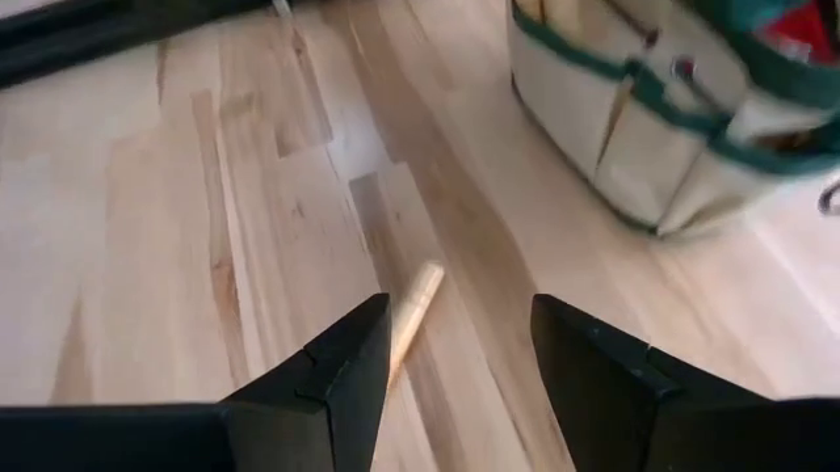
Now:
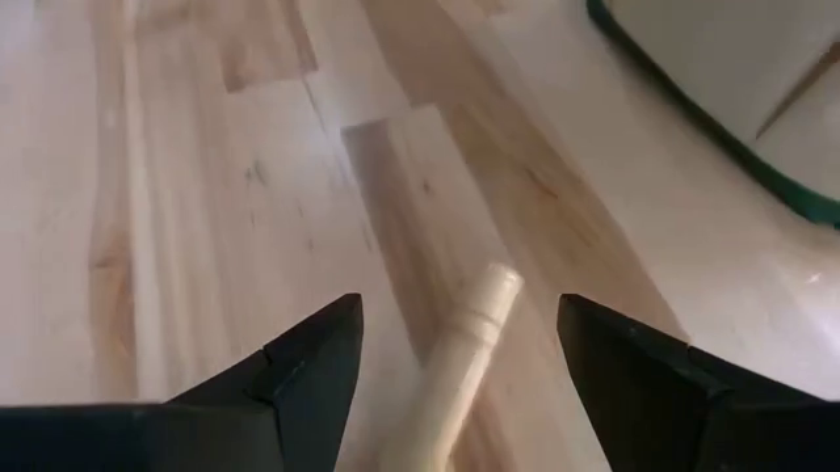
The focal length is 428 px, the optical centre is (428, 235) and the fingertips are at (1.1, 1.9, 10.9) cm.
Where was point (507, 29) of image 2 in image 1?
[456, 105]
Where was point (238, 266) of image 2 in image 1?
[291, 267]
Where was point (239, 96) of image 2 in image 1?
[286, 160]
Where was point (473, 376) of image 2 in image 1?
[414, 323]
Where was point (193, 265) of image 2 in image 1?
[266, 266]
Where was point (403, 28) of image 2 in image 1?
[389, 107]
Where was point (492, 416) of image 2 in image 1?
[426, 345]
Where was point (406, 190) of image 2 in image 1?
[386, 218]
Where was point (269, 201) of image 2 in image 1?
[306, 227]
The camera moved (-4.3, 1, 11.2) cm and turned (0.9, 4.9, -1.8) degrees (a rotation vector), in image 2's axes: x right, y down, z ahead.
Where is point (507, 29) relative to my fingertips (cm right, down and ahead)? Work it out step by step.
In image 1: (456, 105)
Lens distortion: small
Without the rotation = (456, 105) rotated by (-0.9, -4.9, 1.8) degrees = (423, 113)
Disparity in x = 423 − 507 = -84 px
Pixels from centre = 423 − 428 = -5 px
Depth = (focal length × move right − pixels from centre × move ahead) ÷ disparity = (428 × (-4.3) − (-5) × 11.2) ÷ (-84) = (-1840.4 − (-56)) ÷ (-84) = -1784.4 ÷ (-84) = 21.2 cm
Right of the camera = (x − centre x) × depth ÷ focal length = (507 − 428) × 21.2 ÷ 428 = 3.9 cm
Down from the camera = (y − centre y) × depth ÷ focal length = (29 − 235) × 21.2 ÷ 428 = -10.2 cm
Offset = (right, down, depth) − fingertips = (3.9, -10.2, 21.2) − (1.1, 1.9, 10.9) = (2.8, -12.1, 10.3) cm
Would the fingertips close on that exact spot? no
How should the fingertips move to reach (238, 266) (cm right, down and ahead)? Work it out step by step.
In image 1: (291, 267)
Lens distortion: small, but the shift is too small to rely on once the turn is undone
Depth by eye ≈ 15.6 cm
Right of the camera = (x − centre x) × depth ÷ focal length = (238 − 428) × 15.6 ÷ 428 = -6.9 cm
Down from the camera = (y − centre y) × depth ÷ focal length = (266 − 235) × 15.6 ÷ 428 = 1.1 cm
Offset = (right, down, depth) − fingertips = (-6.9, 1.1, 15.6) − (1.1, 1.9, 10.9) = (-8.0, -0.8, 4.7) cm
Would the fingertips close on that exact spot? no
